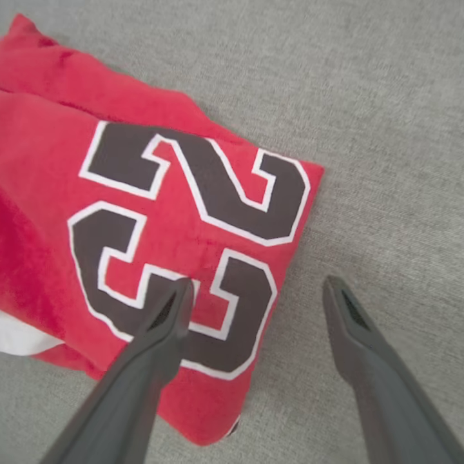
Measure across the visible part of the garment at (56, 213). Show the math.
True size ≈ 14.2 cm
Edge pixels: (4, 350), (112, 71)
Apparent size = √((112 - 4)² + (350 - 71)²) = 299 px
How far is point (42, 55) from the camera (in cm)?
15.5
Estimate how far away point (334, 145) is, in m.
0.15
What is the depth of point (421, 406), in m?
0.06
